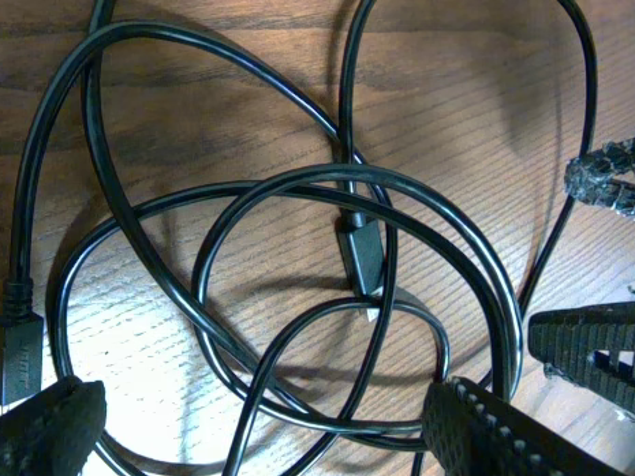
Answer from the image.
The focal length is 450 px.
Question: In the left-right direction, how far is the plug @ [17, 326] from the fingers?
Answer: 60 mm left, roughly.

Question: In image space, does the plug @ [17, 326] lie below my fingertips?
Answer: No.

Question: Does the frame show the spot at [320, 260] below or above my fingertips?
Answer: The spot at [320, 260] appears above the fingertips in the frame.

